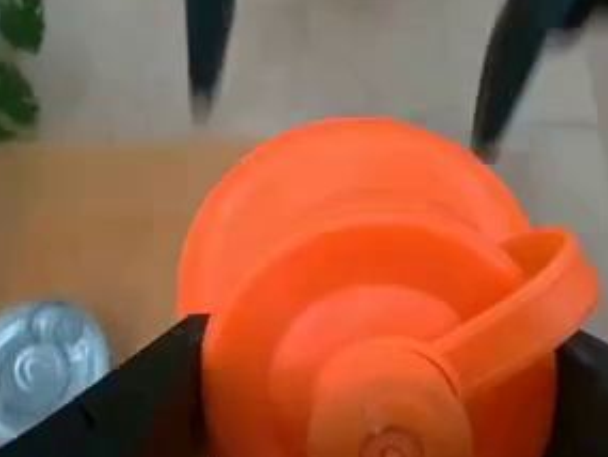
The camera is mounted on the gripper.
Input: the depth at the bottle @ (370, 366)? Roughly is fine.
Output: 8 centimetres.
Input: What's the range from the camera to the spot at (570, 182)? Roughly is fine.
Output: 42 centimetres.
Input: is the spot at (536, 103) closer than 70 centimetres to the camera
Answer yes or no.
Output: Yes.
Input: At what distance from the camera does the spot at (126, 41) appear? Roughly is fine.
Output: 50 centimetres.
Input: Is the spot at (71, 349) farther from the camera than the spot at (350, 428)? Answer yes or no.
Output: Yes.
